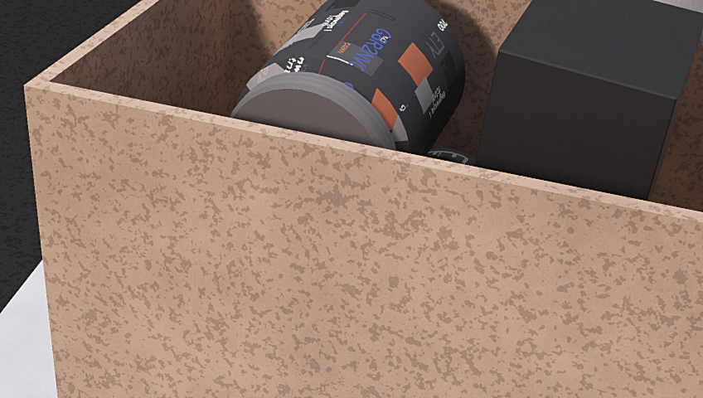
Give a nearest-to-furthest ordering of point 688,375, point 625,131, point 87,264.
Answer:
point 688,375
point 625,131
point 87,264

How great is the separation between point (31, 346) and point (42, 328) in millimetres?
17

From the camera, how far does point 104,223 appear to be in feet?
1.868

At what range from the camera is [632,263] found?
0.486 metres

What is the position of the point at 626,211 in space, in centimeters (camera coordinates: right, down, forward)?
(10.0, 0.4, 47.7)

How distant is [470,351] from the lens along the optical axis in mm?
532

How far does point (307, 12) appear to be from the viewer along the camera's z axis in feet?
2.317

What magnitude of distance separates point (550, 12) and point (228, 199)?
167mm

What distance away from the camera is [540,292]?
19.95 inches

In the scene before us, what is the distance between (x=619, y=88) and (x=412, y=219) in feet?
0.333

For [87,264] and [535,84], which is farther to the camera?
[87,264]

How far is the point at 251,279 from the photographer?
55.5 cm

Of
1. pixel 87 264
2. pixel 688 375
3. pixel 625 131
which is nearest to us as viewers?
pixel 688 375

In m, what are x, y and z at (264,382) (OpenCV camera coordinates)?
(-0.039, 0.082, 0.581)

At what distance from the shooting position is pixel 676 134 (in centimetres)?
66.5

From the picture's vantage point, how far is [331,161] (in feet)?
1.680

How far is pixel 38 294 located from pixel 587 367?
1.317 ft

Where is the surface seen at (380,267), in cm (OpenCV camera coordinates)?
(1.2, 2.8, 52.8)

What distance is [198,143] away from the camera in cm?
53.1

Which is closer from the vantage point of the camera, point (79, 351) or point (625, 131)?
point (625, 131)

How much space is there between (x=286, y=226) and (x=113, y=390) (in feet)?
0.467

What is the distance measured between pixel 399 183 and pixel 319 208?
38 millimetres
